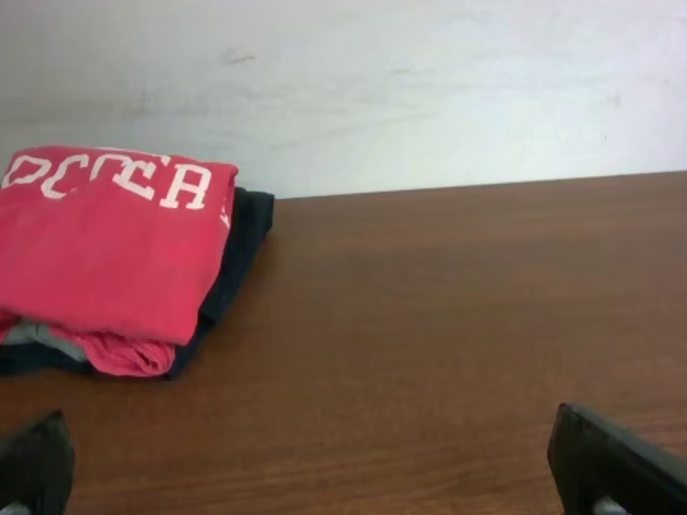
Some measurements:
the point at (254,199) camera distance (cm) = 50.6
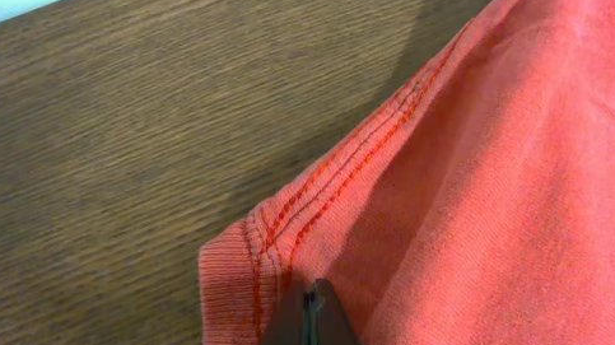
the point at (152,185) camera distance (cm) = 11.5
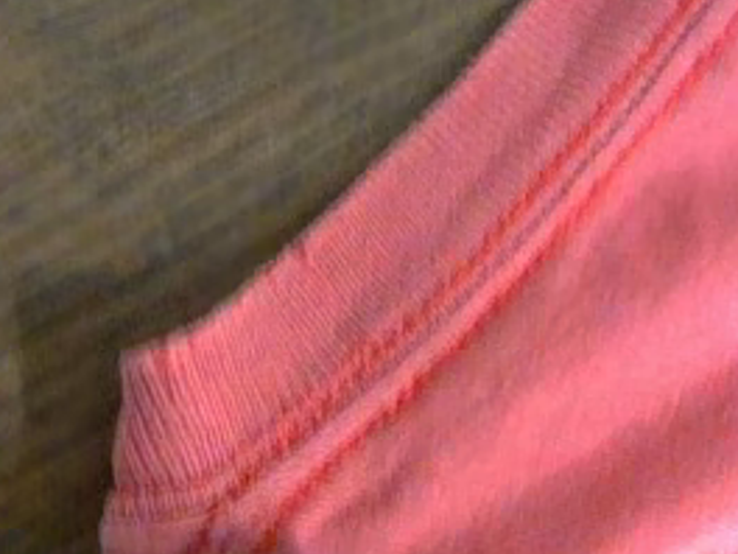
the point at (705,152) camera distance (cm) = 12.6
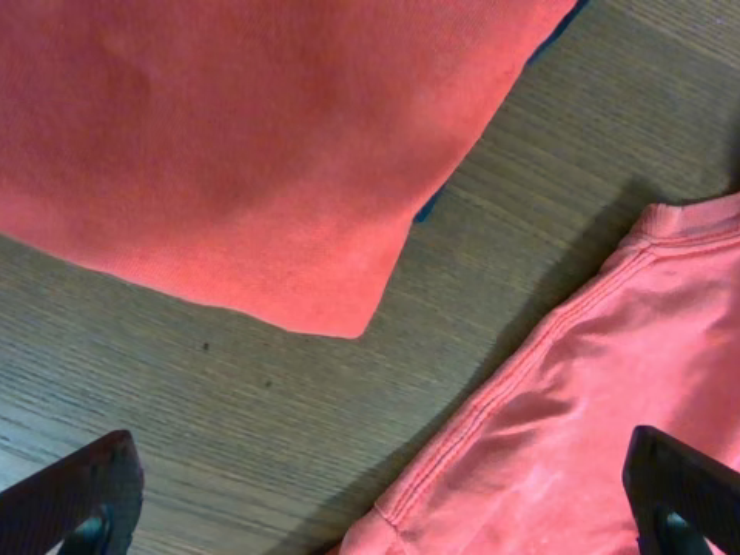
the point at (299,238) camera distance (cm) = 14.3
